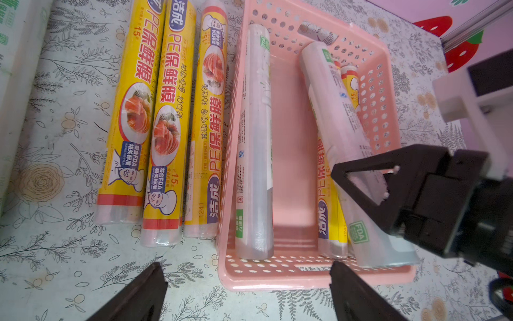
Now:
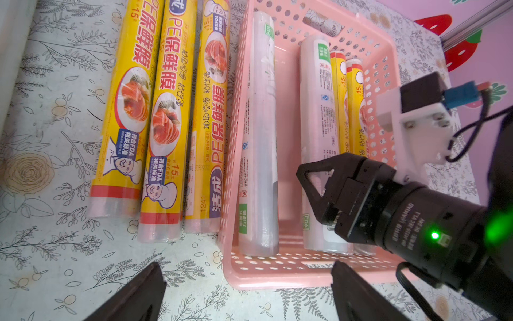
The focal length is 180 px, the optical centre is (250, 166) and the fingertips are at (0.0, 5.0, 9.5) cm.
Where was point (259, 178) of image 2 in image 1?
[254, 185]
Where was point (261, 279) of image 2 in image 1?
[254, 281]
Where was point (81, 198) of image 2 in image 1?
[88, 205]
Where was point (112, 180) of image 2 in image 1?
[117, 189]
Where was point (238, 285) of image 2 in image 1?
[232, 287]
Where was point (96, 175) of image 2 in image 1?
[102, 185]
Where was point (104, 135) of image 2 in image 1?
[109, 147]
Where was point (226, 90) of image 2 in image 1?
[224, 100]
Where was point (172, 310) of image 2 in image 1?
[172, 309]
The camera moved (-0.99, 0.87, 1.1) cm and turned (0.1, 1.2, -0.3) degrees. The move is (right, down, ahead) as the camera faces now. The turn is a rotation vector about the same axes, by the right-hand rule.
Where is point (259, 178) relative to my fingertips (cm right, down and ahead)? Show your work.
Same point in image 1: (254, 185)
Lens distortion: small
With the camera's turn undone = (254, 185) rotated by (-0.1, -1.2, 0.3) degrees = (250, 185)
Parallax in x = 250 - 259 = -9 px, too small to triangulate
Depth by eye ~ 20.5 cm
Right of the camera = (x - centre x) * depth / focal length = (259 - 250) * 20.5 / 180 = 1.0 cm
Down from the camera = (y - centre y) * depth / focal length = (178 - 166) * 20.5 / 180 = 1.4 cm
From the fingertips = (right, down, depth) - fingertips = (1.0, 1.4, 20.5) - (0.0, 5.0, 9.5) = (1.0, -3.6, 11.0) cm
Between the fingers? no
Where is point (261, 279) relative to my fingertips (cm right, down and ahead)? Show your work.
Same point in image 1: (254, 281)
Lens distortion: small, but non-square pixels can throw off triangulation
Depth by eye ~ 14.9 cm
Right of the camera ~ 0.9 cm
Down from the camera ~ 8.8 cm
From the fingertips = (right, down, depth) - fingertips = (0.9, 8.8, 14.9) - (0.0, 5.0, 9.5) = (0.9, 3.8, 5.4) cm
Between the fingers? no
